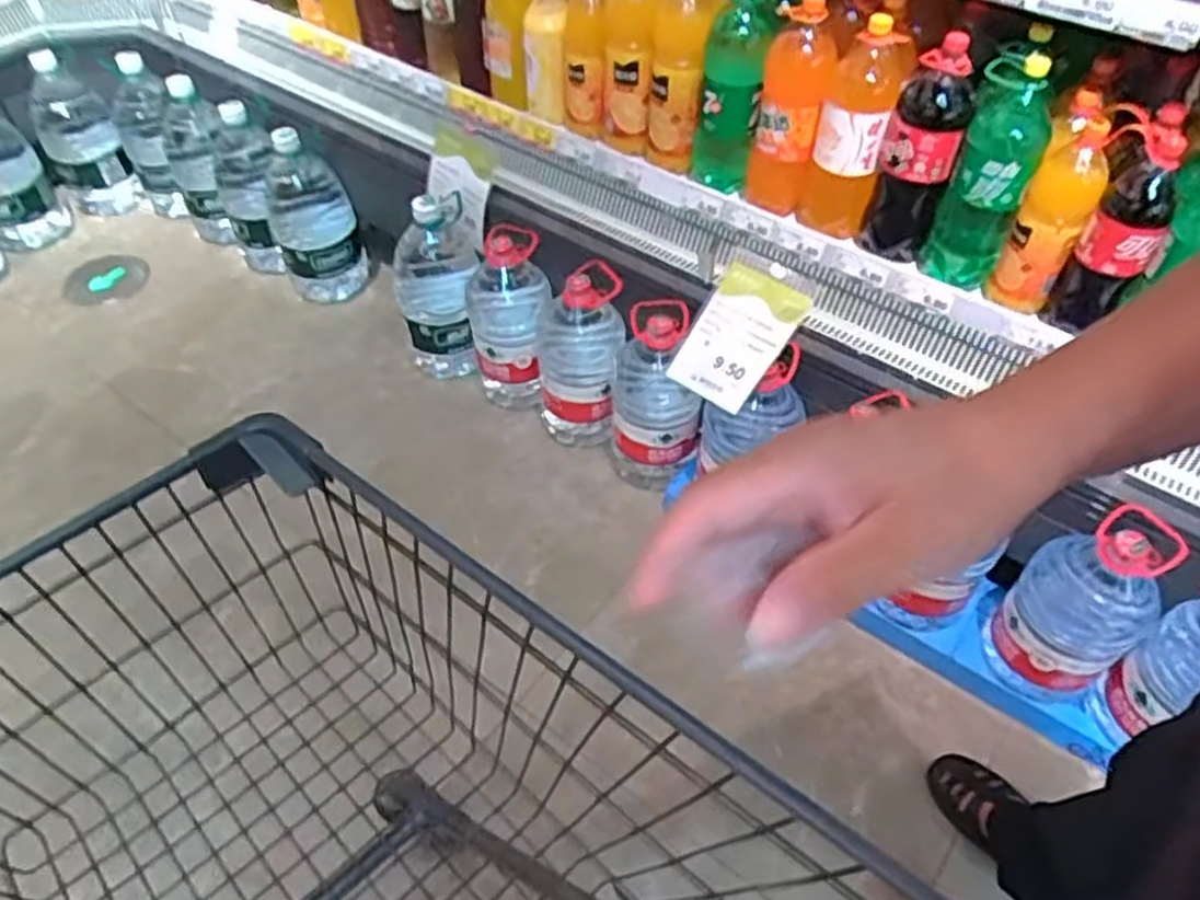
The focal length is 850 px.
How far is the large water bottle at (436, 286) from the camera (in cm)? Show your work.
Edge pixels: (441, 196), (436, 378)
Physical size ≈ 35.4 cm
Size in the image = √((441 − 436)² + (378 − 196)²) = 182 px
Distance from the camera = focal length × physical size ÷ size in the image = 850 × 35.4 ÷ 182 = 165.3 cm
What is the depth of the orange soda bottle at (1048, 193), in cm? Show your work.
Edge pixels: (1101, 98), (1011, 310)
Physical size ≈ 31.1 cm
Size in the image = √((1101 − 1011)² + (310 − 98)²) = 230 px
Distance from the camera = focal length × physical size ÷ size in the image = 850 × 31.1 ÷ 230 = 114.9 cm
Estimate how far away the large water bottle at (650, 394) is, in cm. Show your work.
Edge pixels: (663, 298), (653, 491)
Physical size ≈ 33.1 cm
Size in the image = √((663 − 653)² + (491 − 298)²) = 193 px
Distance from the camera = focal length × physical size ÷ size in the image = 850 × 33.1 ÷ 193 = 145.8 cm
